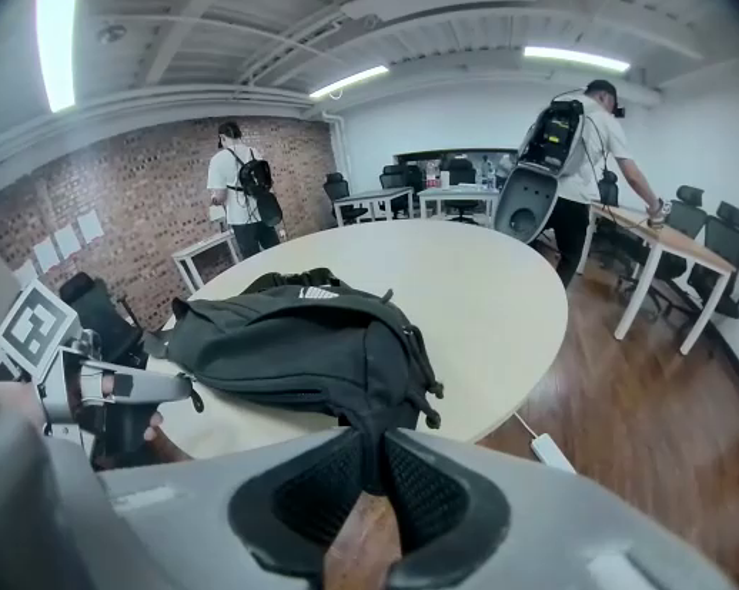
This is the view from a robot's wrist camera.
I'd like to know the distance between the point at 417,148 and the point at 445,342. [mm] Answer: Approx. 4675mm
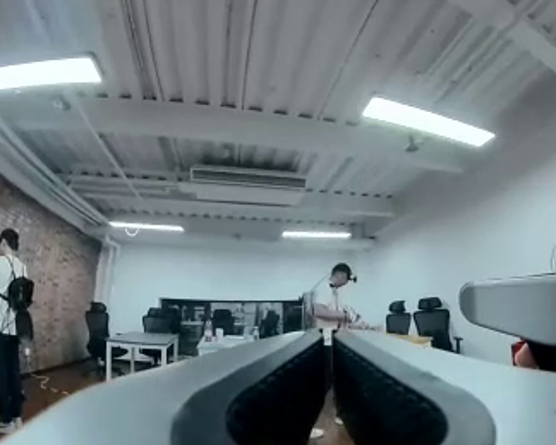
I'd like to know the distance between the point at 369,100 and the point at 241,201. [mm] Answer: Approx. 2637mm
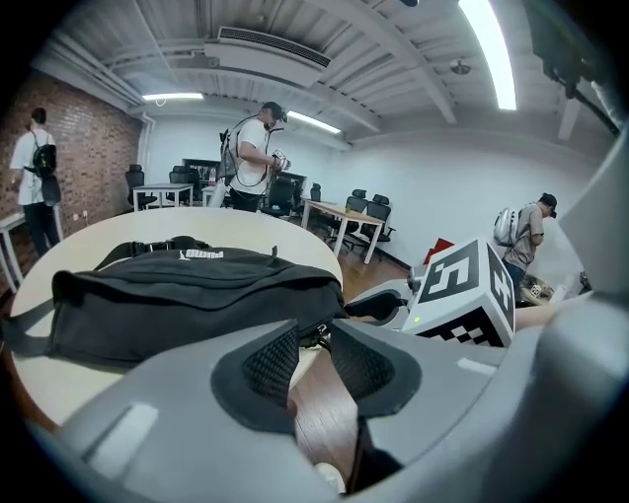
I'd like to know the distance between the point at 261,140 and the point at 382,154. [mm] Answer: Approx. 3103mm
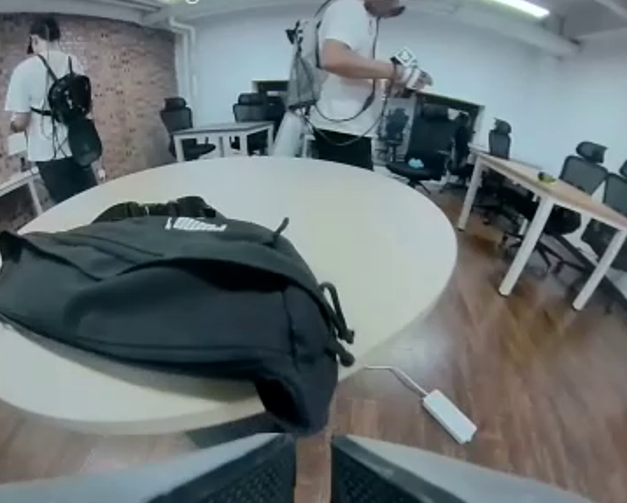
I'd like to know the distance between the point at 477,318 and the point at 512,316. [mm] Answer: Approx. 284mm
